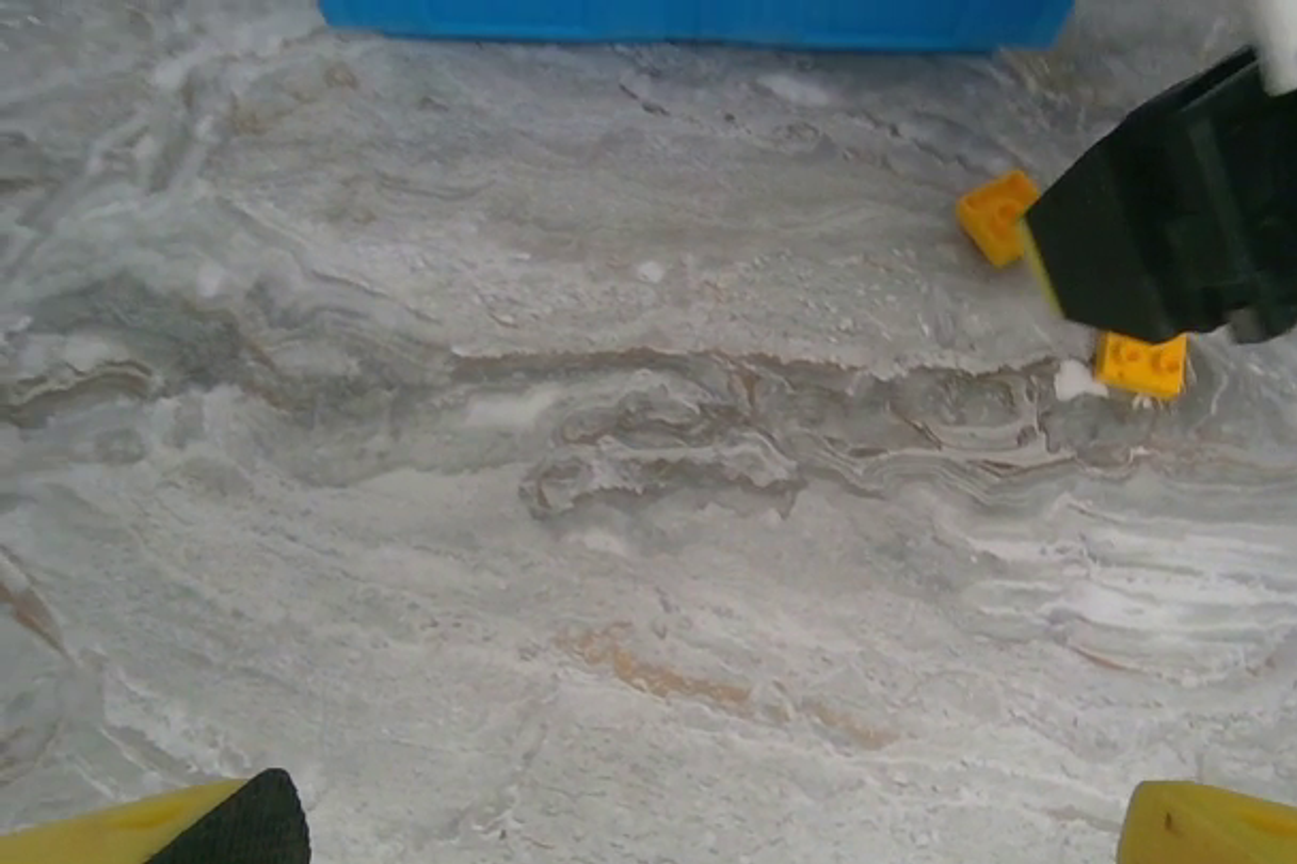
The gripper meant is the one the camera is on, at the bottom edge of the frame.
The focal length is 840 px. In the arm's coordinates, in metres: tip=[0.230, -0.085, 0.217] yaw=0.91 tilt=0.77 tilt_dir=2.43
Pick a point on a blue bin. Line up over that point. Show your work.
Blue bin: at (822, 33)
Spot straight below the gripper: (678, 805)
Error right in the picture ≈ 0.058 m
Error up in the picture ≈ 0.308 m
Picture right, in the arm's axes = (cos(yaw), sin(yaw)) = (cos(0.91), sin(0.91)) = (0.614, 0.790)
Picture up, in the arm's axes = (-sin(yaw), cos(yaw)) = (-0.790, 0.614)
Move = error right × picture right + error up × picture up = 0.058 × (0.614, 0.790) + 0.308 × (-0.790, 0.614) = (-0.208, 0.235) m
New position = tip + move = (0.230, -0.085) + (-0.208, 0.235) = (0.022, 0.150) m
Length of the move = √((-0.208)² + 0.235²) = 0.314 m
Already lined up (within 0.02 m)? 0.314 ≥ 0.02, so no
